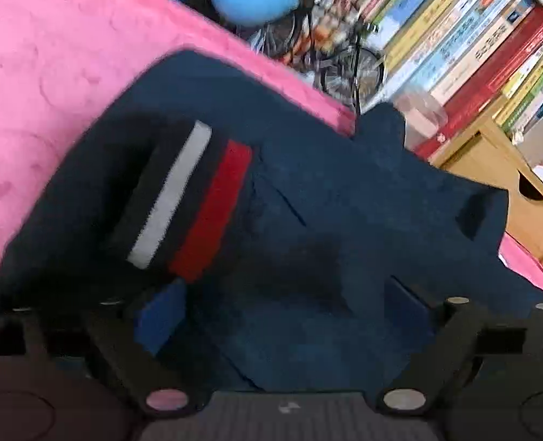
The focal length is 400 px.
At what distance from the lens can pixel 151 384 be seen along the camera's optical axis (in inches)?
2.55

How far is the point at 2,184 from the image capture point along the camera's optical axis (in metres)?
0.139

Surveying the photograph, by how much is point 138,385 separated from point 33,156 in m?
0.135

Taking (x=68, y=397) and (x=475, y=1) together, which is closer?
(x=68, y=397)

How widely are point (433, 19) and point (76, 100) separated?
0.329 meters

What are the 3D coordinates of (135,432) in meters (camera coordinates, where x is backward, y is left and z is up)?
(-0.054, 0.021, -0.033)

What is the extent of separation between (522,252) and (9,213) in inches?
20.36

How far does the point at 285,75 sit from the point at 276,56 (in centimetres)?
3.7

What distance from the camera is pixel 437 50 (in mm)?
354

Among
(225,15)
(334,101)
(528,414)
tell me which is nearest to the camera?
(528,414)

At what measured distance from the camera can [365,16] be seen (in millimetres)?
339

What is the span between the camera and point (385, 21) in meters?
0.344

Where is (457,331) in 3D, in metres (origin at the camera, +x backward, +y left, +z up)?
(-0.078, -0.039, -0.025)

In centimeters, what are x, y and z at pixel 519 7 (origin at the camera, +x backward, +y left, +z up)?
(-30.1, -24.4, 20.4)

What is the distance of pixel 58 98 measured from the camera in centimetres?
18.1

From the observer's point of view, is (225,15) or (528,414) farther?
(225,15)

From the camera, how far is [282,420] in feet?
0.189

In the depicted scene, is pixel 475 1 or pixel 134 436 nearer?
pixel 134 436

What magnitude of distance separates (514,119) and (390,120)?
236 mm

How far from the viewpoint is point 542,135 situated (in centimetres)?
38.7

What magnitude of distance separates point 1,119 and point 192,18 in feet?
0.623

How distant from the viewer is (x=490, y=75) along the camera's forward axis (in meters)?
0.339

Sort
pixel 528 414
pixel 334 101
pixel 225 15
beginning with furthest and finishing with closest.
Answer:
1. pixel 334 101
2. pixel 225 15
3. pixel 528 414
